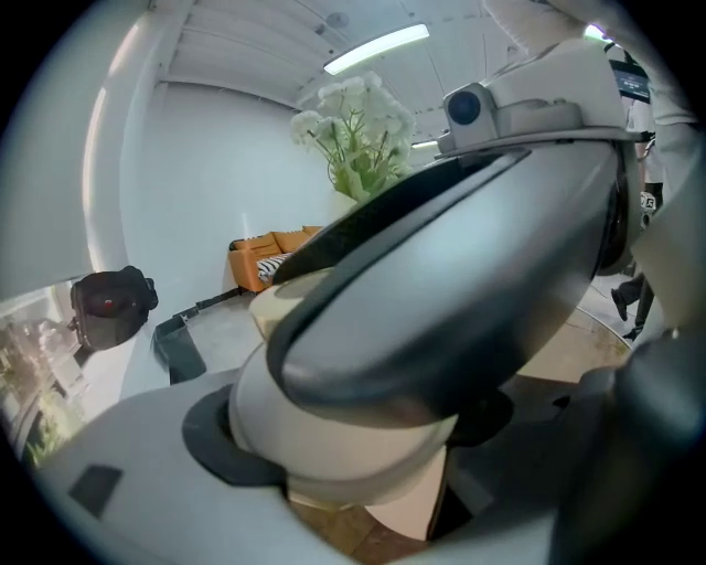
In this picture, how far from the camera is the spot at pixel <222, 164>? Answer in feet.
5 ft.
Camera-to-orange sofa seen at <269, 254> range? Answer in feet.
6 ft.
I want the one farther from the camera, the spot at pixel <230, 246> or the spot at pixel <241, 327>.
The spot at pixel <230, 246>.
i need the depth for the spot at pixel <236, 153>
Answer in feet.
5 ft.
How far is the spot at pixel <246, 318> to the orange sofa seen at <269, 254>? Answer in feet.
3 ft.
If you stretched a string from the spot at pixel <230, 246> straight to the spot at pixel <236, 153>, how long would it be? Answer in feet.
4 ft.
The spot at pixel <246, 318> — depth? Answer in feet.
4 ft.
